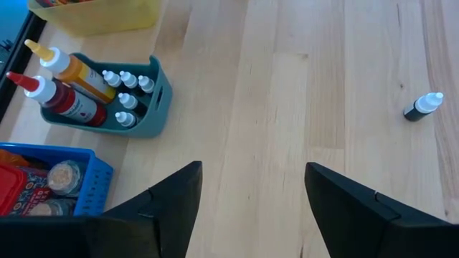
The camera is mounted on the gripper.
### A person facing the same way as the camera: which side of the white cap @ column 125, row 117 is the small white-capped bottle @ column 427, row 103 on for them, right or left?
Right.

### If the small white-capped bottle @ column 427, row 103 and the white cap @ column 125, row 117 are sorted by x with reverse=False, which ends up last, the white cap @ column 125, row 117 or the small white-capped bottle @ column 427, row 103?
The small white-capped bottle.

